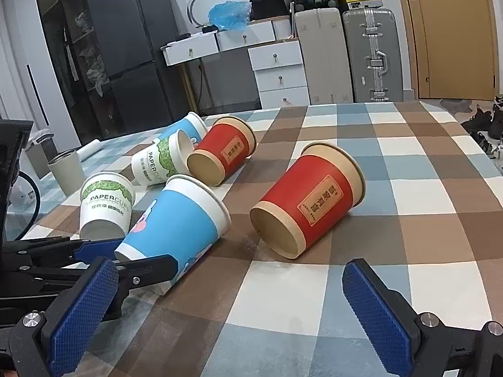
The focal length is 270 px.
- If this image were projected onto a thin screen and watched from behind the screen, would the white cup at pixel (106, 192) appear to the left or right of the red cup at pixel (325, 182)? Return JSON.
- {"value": "right"}
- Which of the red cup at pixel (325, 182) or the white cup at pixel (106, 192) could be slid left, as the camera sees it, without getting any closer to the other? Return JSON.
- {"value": "the white cup"}
